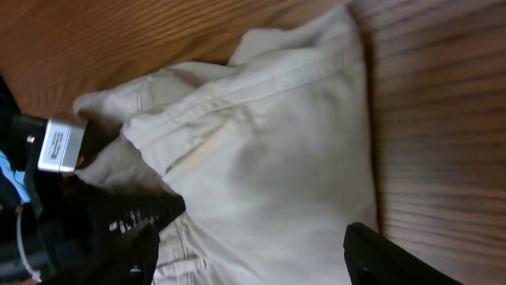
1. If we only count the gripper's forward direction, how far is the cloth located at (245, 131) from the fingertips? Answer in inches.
about 3.8 in
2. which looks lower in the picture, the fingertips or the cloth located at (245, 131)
the fingertips
